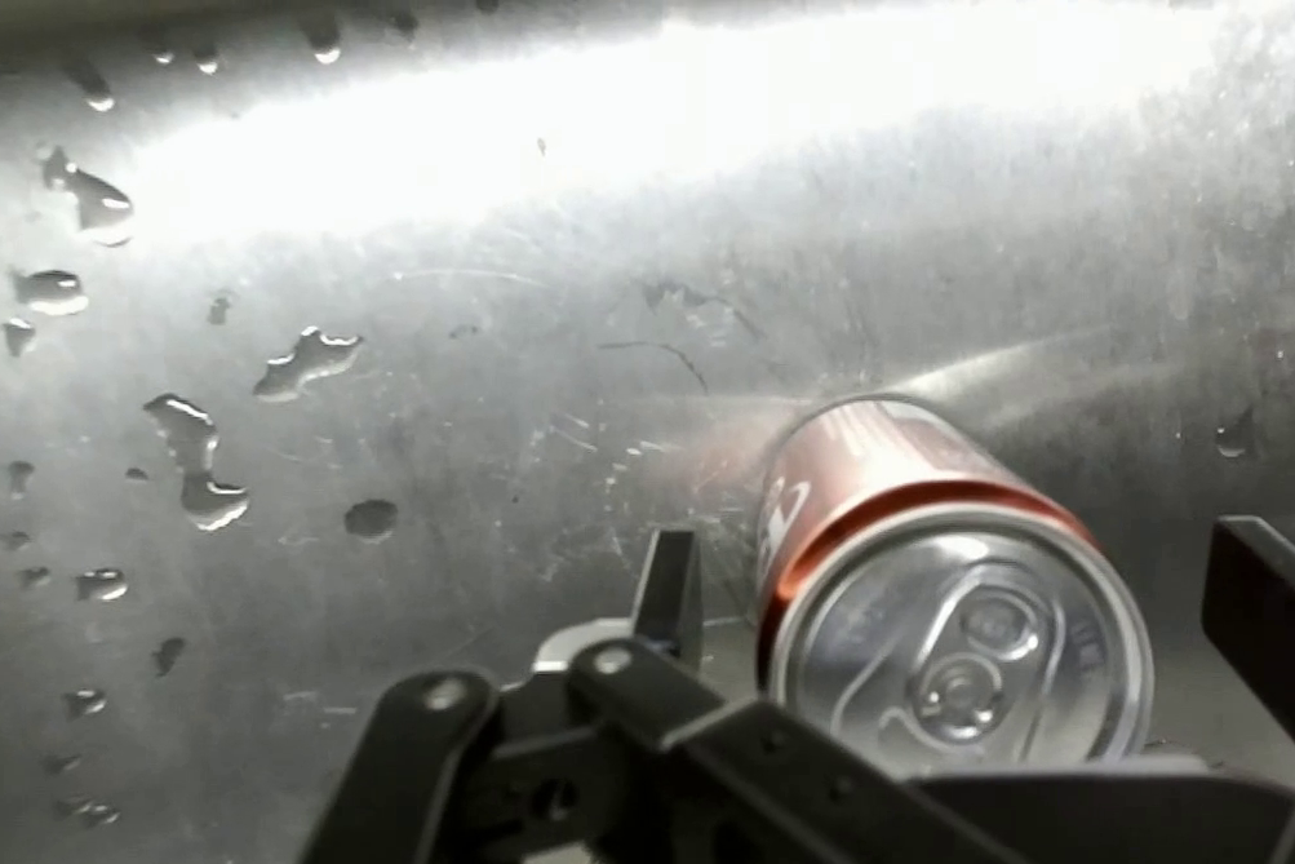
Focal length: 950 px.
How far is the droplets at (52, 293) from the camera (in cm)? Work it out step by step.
True size: about 1.4 cm
Edge pixels: (16, 293), (84, 293)
Size in pixels = 84 - 16 = 68 px
Depth = focal length * true size / size in pixels = 950 * 1.4 / 68 = 19.6 cm
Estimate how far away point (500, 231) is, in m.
0.208
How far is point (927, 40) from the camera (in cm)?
20.5
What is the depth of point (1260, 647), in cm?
14.3
